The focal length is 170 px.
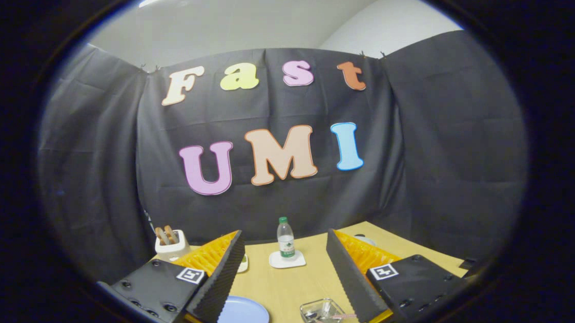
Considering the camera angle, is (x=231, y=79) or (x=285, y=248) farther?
(x=231, y=79)

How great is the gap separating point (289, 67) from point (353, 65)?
0.515 m

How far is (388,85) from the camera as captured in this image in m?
0.965

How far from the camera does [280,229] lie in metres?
0.570

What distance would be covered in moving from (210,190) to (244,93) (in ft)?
2.126

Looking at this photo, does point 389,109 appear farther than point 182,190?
Yes

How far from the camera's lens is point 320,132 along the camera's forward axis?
0.914m

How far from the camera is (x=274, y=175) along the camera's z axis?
864 mm

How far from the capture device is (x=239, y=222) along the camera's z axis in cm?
81.3

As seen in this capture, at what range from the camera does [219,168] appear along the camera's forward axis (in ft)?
2.706

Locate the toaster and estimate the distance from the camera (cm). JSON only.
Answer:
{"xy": [172, 249], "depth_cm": 39.3}

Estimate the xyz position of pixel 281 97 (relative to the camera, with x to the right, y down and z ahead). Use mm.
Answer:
(-34, -423, 902)

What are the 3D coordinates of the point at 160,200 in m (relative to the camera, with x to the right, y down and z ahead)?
(-0.744, 0.257, 0.752)

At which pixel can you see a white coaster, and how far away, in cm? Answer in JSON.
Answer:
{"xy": [287, 260], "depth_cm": 54.5}

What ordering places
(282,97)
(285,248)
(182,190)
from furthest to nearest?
(282,97) > (182,190) > (285,248)

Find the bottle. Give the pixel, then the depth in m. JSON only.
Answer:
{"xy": [285, 238], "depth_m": 0.553}

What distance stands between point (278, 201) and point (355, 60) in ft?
4.274

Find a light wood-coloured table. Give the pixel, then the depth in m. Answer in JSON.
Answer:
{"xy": [283, 287], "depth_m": 0.382}

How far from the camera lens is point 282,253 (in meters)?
0.553

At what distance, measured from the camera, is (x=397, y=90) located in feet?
2.995

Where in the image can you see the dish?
(322,315)

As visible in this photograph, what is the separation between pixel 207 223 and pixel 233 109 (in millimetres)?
741
